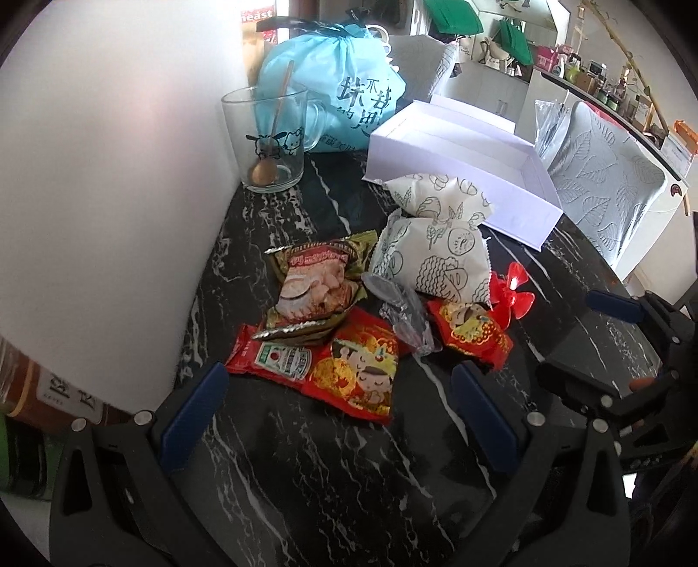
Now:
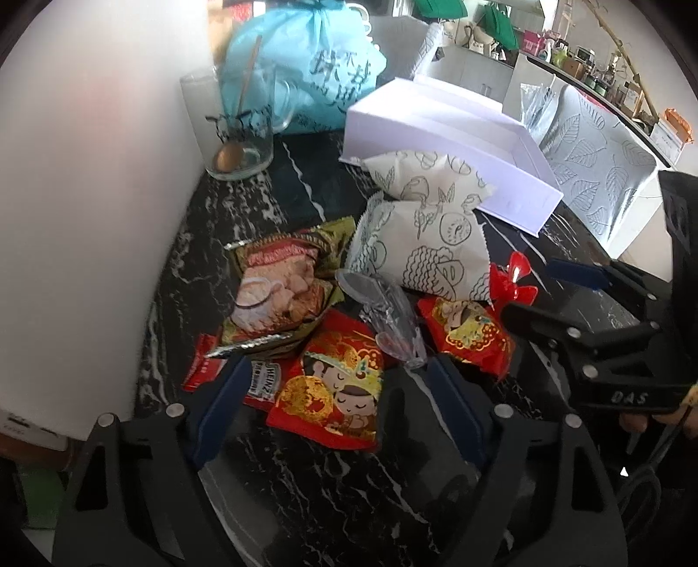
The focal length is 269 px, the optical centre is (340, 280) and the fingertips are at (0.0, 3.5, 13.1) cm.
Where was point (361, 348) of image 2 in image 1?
[381, 337]
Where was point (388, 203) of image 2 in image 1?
[405, 219]
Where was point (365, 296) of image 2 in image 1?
[385, 294]
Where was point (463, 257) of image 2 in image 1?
[467, 265]
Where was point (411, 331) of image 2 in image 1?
[422, 325]
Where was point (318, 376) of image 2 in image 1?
[344, 358]
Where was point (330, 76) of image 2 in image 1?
[355, 102]
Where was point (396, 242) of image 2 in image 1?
[411, 252]
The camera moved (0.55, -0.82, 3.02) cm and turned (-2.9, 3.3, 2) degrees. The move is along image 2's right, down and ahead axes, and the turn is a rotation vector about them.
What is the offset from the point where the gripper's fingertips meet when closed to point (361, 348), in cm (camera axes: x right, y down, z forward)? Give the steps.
Same point in image 1: (381, 337)
Lens distortion: small
Without the rotation = (381, 337) rotated by (2.9, -3.3, -2) degrees = (367, 321)
Shift in y = 321 - 348 = -27 px
Pixels from centre = 321 - 280 = 41 px
Depth = (focal length × move down - pixels from centre × move ahead) / shift = (269 × (-0.82) - 41 × 3.02) / (-27) = (-220.58 - 123.82) / (-27) = -344.4 / (-27) = 12.8 cm
Right of the camera = (x - centre x) × depth / focal length = (361 - 340) × 12.8 / 269 = 1.0 cm
Down from the camera = (y - centre y) × depth / focal length = (348 - 280) × 12.8 / 269 = 3.2 cm
Offset = (right, down, depth) - fingertips = (1.0, 3.2, 12.8) - (0.0, 3.5, 13.1) = (1.0, -0.3, -0.3) cm
Would the fingertips close on that exact spot? yes
